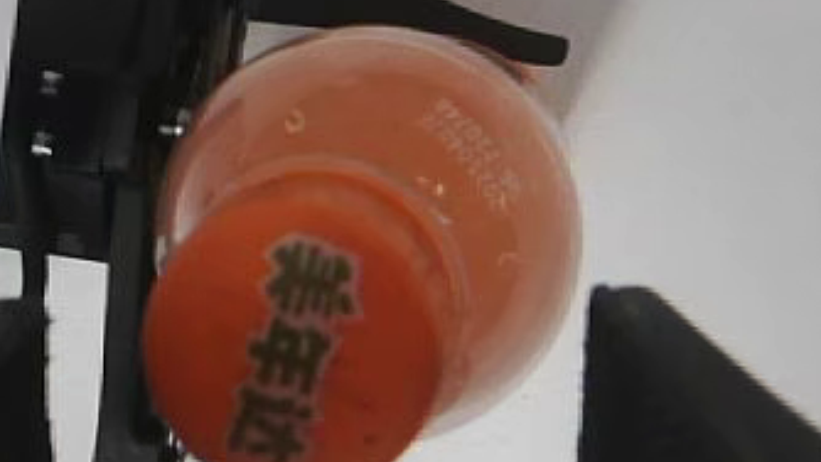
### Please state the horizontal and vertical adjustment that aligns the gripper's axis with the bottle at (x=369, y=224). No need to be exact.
Jog 0 cm right and 2 cm up.

